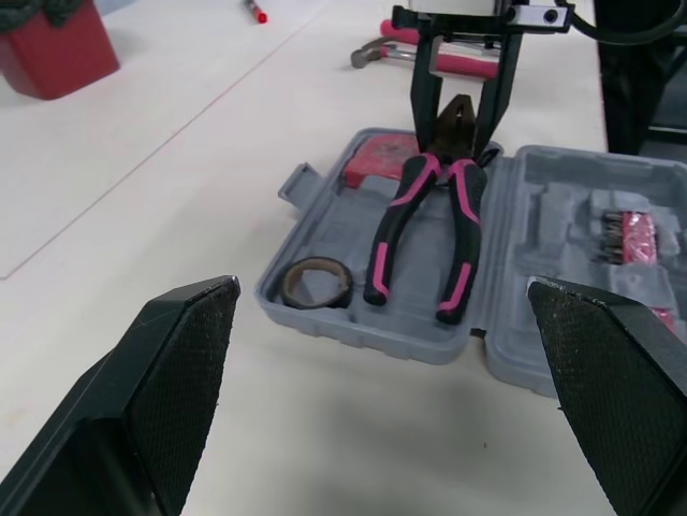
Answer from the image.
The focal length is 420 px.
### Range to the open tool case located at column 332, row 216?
Somewhere near 29.3 cm.

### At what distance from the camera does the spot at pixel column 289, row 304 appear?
About 23.9 cm from the camera.

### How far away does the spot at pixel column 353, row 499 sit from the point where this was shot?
Roughly 17.3 cm from the viewpoint.

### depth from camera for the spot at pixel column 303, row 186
Somewhere near 29.5 cm.

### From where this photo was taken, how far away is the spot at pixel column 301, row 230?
Looks like 27.4 cm.

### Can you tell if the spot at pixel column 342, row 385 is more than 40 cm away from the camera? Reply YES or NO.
NO

